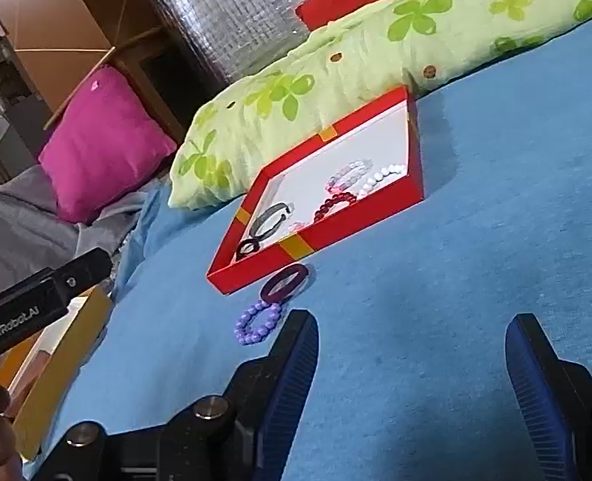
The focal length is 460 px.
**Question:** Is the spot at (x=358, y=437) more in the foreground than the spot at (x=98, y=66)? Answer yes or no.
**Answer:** yes

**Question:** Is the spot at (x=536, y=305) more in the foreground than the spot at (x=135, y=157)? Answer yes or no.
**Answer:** yes

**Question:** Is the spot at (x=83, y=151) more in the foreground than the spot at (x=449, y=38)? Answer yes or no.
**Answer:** no

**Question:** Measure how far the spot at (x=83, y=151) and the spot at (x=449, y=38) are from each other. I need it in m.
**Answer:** I get 0.974 meters.

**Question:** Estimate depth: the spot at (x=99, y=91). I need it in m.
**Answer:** About 1.139 meters from the camera.

